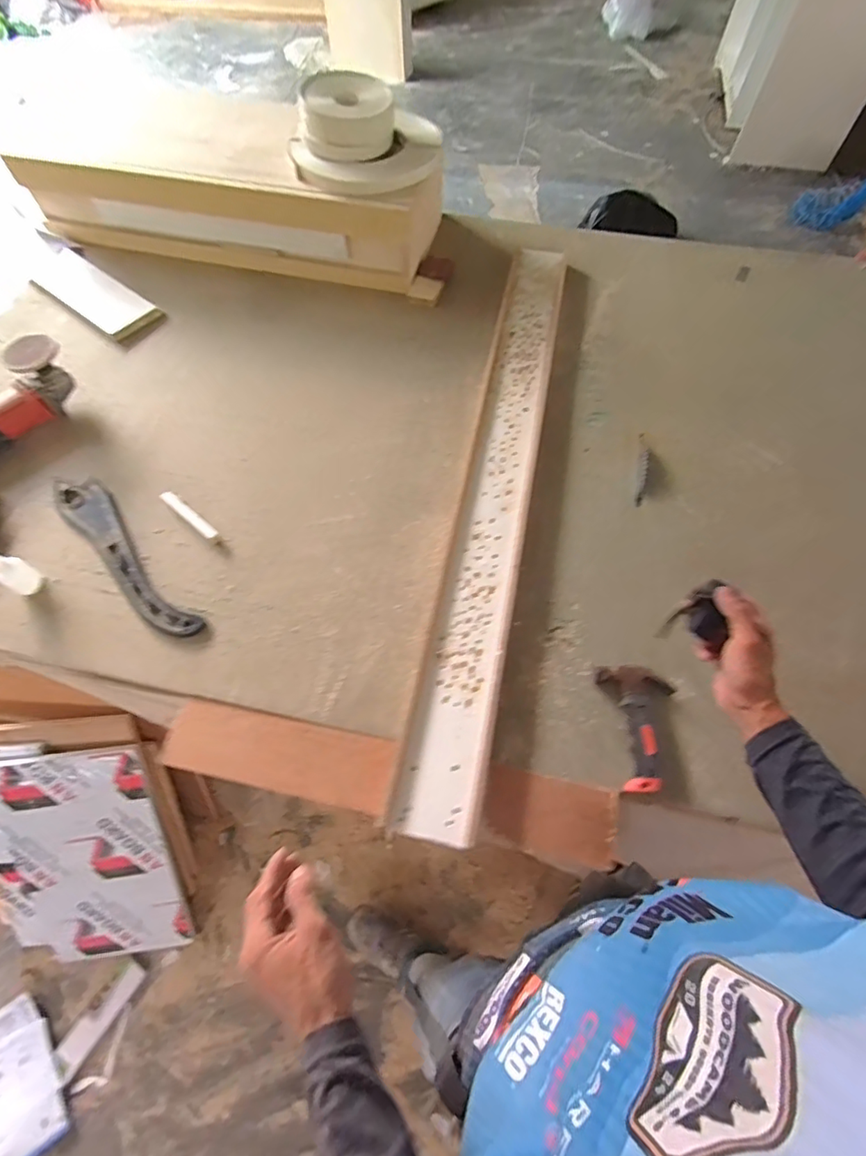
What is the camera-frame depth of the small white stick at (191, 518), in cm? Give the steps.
Opposite edges: (162, 492), (221, 545)
True size across the view ≈ 12.4 cm
Size in the image = √((221 - 162)² + (545 - 492)²) = 79 px
Focal length ≈ 500 px
Depth = focal length × true size / size in the image = 500 × 12.4 / 79 = 78.5 cm
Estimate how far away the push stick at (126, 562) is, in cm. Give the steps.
Opposite edges: (68, 482), (189, 638)
True size across the view ≈ 30.3 cm
Size in the image = √((189 - 68)² + (638 - 482)²) = 197 px
Depth = focal length × true size / size in the image = 500 × 30.3 / 197 = 76.9 cm
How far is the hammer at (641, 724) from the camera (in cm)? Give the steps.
Opposite edges: (634, 666), (634, 794)
True size across the view ≈ 16.4 cm
Size in the image = 794 - 666 = 128 px
Depth = focal length × true size / size in the image = 500 × 16.4 / 128 = 64.1 cm
